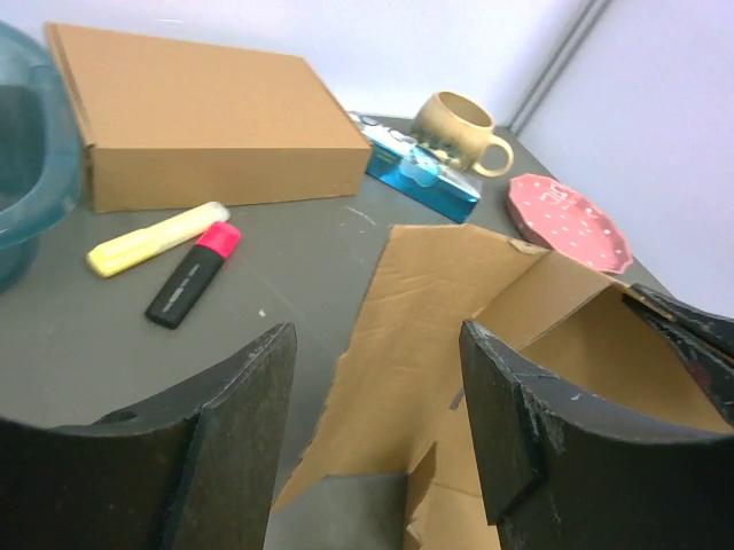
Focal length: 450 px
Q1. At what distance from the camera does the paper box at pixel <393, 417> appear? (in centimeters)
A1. 26.5 cm

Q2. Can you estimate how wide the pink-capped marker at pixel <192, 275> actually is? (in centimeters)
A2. 2.8 cm

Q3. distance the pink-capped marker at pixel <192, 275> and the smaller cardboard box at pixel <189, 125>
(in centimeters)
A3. 13.4 cm

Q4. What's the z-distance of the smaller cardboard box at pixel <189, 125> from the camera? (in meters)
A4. 0.375 m

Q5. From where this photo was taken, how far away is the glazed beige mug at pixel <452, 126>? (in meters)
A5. 0.539 m

